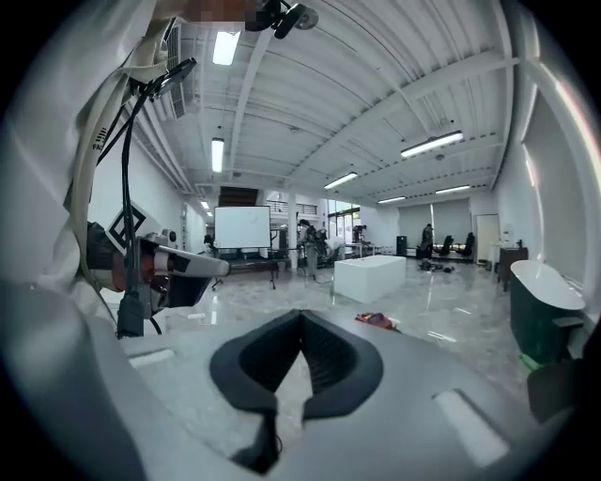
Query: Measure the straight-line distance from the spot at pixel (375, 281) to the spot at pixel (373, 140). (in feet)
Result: 8.8
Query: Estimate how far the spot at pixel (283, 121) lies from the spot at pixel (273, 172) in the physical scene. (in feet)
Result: 6.3
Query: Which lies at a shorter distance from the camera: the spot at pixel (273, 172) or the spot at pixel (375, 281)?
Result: spot at pixel (375, 281)
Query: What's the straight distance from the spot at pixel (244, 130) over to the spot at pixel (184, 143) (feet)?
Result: 4.4
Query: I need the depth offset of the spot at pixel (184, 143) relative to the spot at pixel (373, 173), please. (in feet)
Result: -5.5
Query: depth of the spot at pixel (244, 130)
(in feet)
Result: 6.7
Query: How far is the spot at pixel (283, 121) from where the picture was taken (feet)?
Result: 6.4
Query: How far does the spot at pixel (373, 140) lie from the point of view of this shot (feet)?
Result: 7.6
